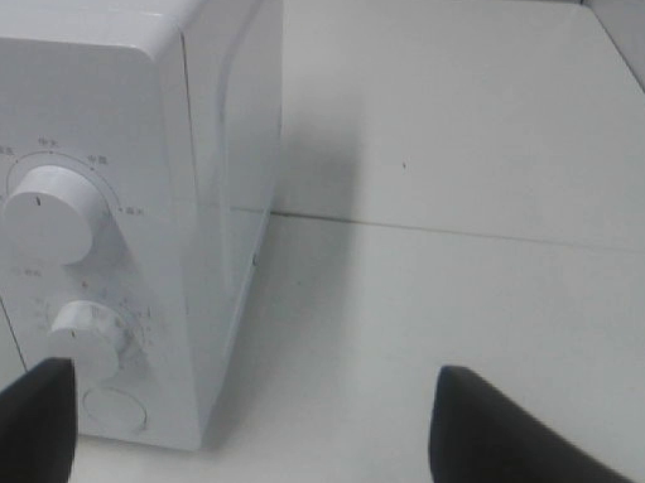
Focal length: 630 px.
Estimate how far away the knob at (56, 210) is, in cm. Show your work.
Real size: about 4.0 cm
Endpoints: (31, 255), (78, 174)
Size in pixels = sqrt((78 - 31)^2 + (255 - 174)^2) = 94 px
Depth = focal length * real size / size in pixels = 630 * 4.0 / 94 = 26.8 cm
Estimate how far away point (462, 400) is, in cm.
10.9
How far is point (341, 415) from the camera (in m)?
0.39
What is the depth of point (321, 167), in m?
0.61
